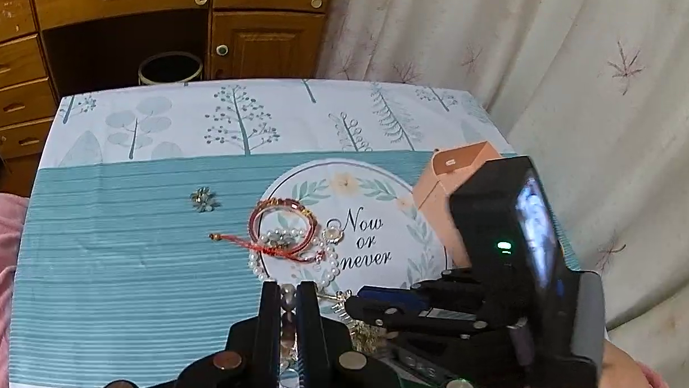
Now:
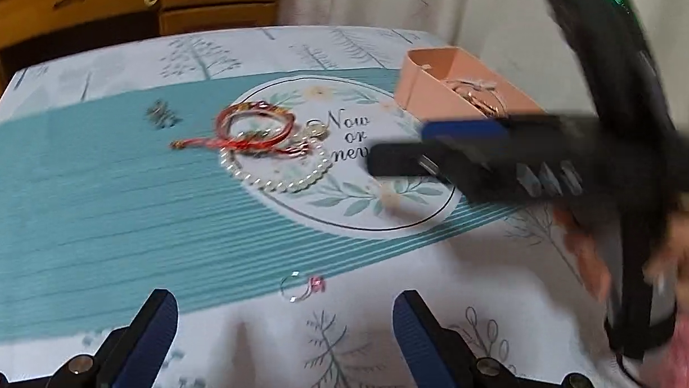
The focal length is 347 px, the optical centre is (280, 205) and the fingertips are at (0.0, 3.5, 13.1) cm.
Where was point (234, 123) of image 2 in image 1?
[264, 217]
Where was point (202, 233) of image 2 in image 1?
[228, 326]
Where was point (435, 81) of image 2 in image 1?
[445, 197]
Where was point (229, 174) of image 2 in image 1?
[254, 275]
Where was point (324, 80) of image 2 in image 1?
[352, 166]
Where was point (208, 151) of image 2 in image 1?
[240, 247]
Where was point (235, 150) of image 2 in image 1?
[262, 252]
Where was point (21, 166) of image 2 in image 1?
[75, 229]
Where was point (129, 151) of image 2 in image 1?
[172, 234]
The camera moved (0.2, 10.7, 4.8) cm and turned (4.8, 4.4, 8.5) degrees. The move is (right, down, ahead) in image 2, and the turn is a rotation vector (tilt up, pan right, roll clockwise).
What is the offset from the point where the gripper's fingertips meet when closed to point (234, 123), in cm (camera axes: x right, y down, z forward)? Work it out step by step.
In image 1: (264, 217)
Lens distortion: small
Without the rotation = (264, 217) rotated by (-4.8, -4.4, -8.5) degrees = (241, 251)
Disparity in y = 251 - 123 = 128 px
Pixels from centre = 251 - 205 = 46 px
Depth = (focal length × move down - pixels from centre × move ahead) / disparity = (347 × 10.7 - 46 × 4.8) / 128 = (3712.9 - 220.8) / 128 = 3492.1 / 128 = 27.3 cm
Right of the camera ≈ -3.8 cm
Down from the camera ≈ -6.7 cm
Offset = (right, down, depth) - fingertips = (-3.8, -6.7, 27.3) - (0.0, 3.5, 13.1) = (-3.8, -10.2, 14.2) cm
Is that point where the fingertips would close? no
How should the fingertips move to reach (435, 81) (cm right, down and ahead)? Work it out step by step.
In image 1: (445, 197)
Lens distortion: too large to triangulate
Estimated depth ≈ 27.5 cm
Right of the camera ≈ 13.9 cm
Down from the camera ≈ -11.1 cm
Offset = (right, down, depth) - fingertips = (13.9, -11.1, 27.5) - (0.0, 3.5, 13.1) = (13.9, -14.6, 14.4) cm
Is that point where the fingertips would close? no
